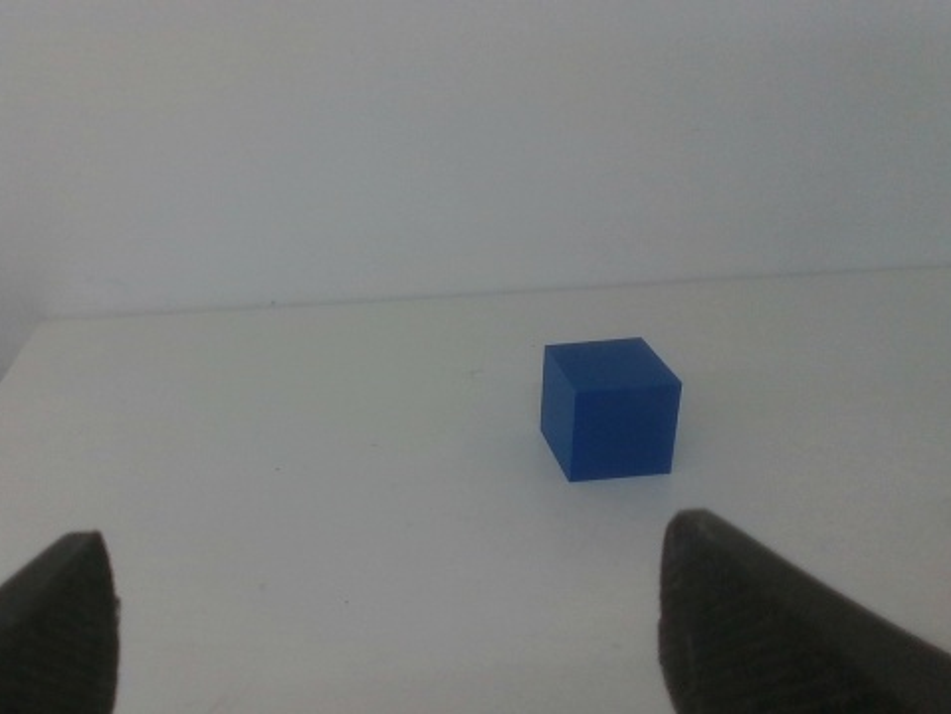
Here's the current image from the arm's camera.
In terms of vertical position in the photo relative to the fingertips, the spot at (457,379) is further up.
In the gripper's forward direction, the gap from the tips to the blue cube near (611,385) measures 29.0 cm.
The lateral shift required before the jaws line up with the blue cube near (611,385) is 11.2 cm right.
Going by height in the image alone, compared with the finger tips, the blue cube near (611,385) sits higher.
